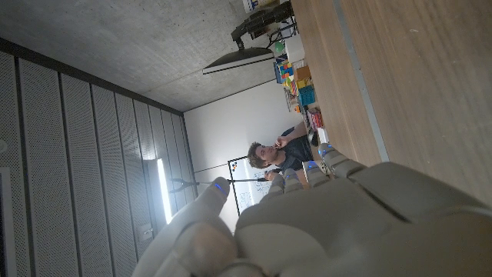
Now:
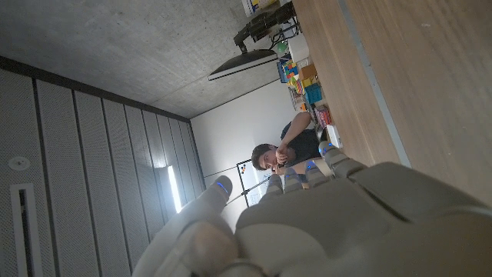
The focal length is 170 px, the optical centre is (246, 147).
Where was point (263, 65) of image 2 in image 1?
[259, 63]
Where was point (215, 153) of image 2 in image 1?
[207, 149]
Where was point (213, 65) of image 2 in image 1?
[209, 59]
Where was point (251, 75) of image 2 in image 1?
[248, 72]
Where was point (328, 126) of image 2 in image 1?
[319, 129]
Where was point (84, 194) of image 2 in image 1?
[66, 182]
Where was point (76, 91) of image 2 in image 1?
[63, 74]
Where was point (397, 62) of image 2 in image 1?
[386, 67]
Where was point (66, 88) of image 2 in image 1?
[52, 69]
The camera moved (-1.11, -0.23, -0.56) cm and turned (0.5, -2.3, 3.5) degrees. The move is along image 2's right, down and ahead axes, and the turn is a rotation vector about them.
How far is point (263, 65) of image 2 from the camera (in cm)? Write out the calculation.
Same point in image 1: (259, 63)
Lens distortion: small, but non-square pixels can throw off triangulation
Depth ≈ 197.9 cm
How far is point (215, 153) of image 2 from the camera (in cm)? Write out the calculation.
Same point in image 1: (207, 149)
Lens distortion: small
Without the rotation = (207, 149) rotated by (-0.5, 2.3, -3.5) degrees = (214, 153)
Parallax in x = 214 − 215 = -1 px, too small to triangulate
Depth ≈ 245.9 cm
